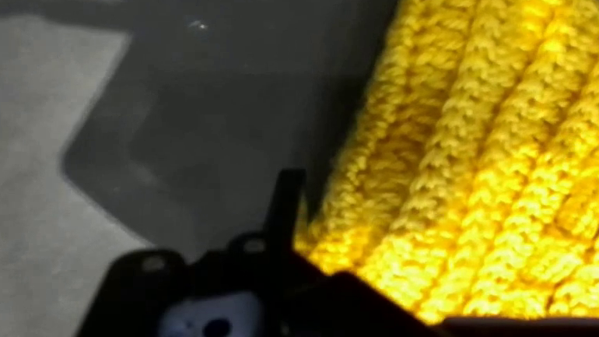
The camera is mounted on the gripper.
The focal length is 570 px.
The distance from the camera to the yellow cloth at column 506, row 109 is 7 inches.
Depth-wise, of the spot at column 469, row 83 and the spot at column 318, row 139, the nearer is the spot at column 469, row 83.
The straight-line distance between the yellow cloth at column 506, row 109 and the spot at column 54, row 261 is 6 inches.
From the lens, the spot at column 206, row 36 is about 7 inches away.
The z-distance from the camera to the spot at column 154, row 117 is 7 inches.
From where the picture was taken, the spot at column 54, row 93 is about 7 inches away.
